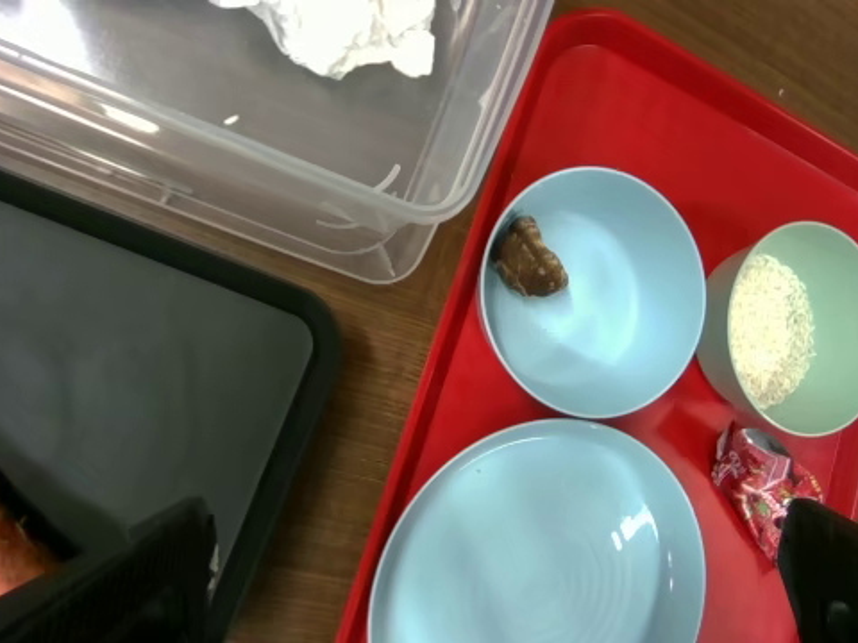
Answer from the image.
I'm about to grab the small blue bowl at pixel x=596, y=342. How wide is it? (in cm) No need to be exact. Format: JSON
=> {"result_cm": 11}
